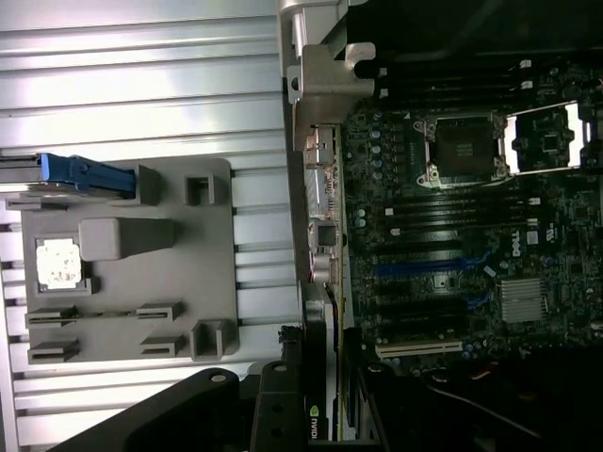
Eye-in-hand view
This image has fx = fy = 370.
* **distance camera to the board located at (x=443, y=217) (inches):** 14.8
